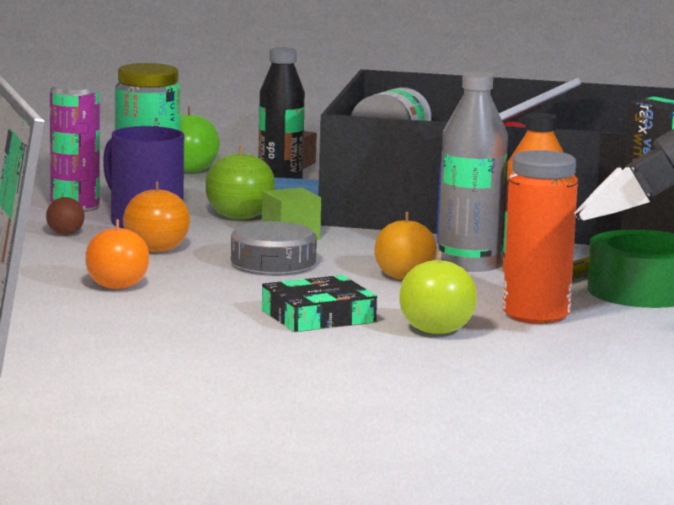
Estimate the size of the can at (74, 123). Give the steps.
Actual size ~ 12.5 cm
Endpoints: (74, 82), (74, 199)
Size in the image = 199 - 82 = 117 px
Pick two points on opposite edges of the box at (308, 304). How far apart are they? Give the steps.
Actual size ~ 10.9 cm
Endpoints: (262, 309), (377, 297)
Size in the image = sqrt((377 - 262)**2 + (309 - 297)**2) = 116 px
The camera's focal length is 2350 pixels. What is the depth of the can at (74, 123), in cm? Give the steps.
Distance = focal length * actual size / size in the image = 2350 * 12.5 / 117 = 251.1 cm
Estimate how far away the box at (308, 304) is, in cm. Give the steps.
Distance = focal length * actual size / size in the image = 2350 * 10.9 / 116 = 220.8 cm
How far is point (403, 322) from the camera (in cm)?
216.4
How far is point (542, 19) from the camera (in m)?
3.774
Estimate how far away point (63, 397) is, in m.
1.936
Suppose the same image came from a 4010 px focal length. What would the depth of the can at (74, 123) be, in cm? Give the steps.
Distance = focal length * actual size / size in the image = 4010 * 12.5 / 117 = 428.4 cm
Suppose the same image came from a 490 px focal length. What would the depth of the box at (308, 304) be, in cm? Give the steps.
Distance = focal length * actual size / size in the image = 490 * 10.9 / 116 = 46.0 cm
